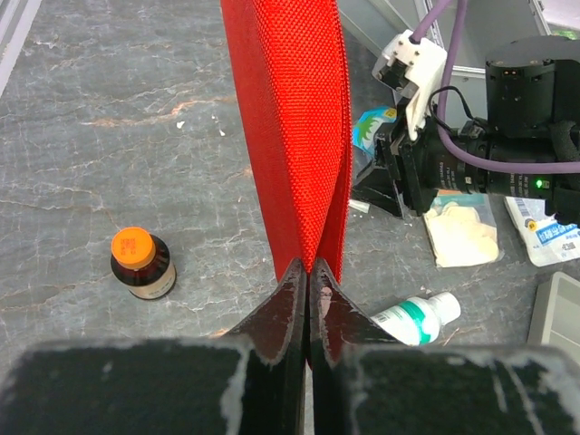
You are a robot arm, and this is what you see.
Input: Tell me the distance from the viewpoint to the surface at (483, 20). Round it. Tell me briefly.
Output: I'd say 55 centimetres.
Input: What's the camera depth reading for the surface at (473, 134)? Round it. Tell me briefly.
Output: That's 31 centimetres.
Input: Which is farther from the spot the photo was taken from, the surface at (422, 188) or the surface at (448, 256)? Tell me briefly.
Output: The surface at (448, 256), by depth.
